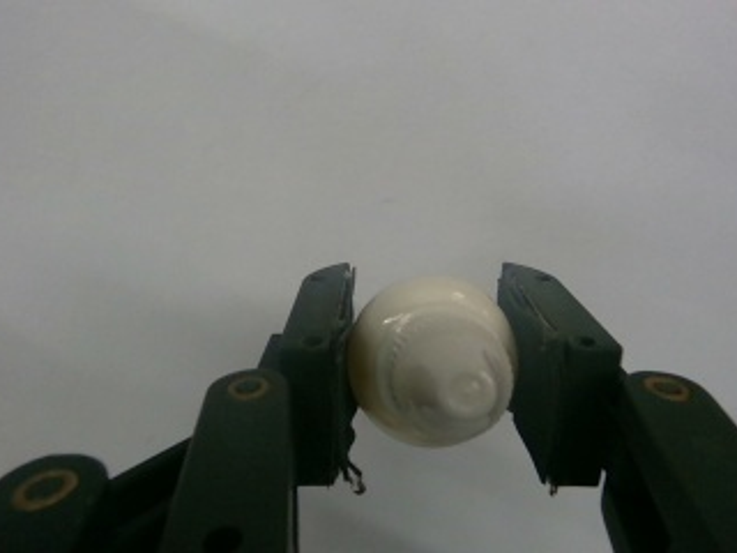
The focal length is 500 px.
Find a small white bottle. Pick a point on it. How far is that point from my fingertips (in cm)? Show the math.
Where the fingertips would meet: pixel (423, 305), depth ≈ 11.2 cm
Small white bottle: pixel (429, 346), depth ≈ 8.0 cm
Forward = object depth − fingertip depth = 8.0 − 11.2 = -3.2 cm
Right of the fingertips ≈ -0.1 cm
Down from the fingertips ≈ 0.5 cm
Straight-line distance = √(forward² + right² + down²) = √((-3.2)² + (-0.1)² + 0.5²) = 3.2 cm
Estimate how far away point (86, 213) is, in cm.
18.5
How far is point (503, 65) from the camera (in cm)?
19.5
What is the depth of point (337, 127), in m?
0.191
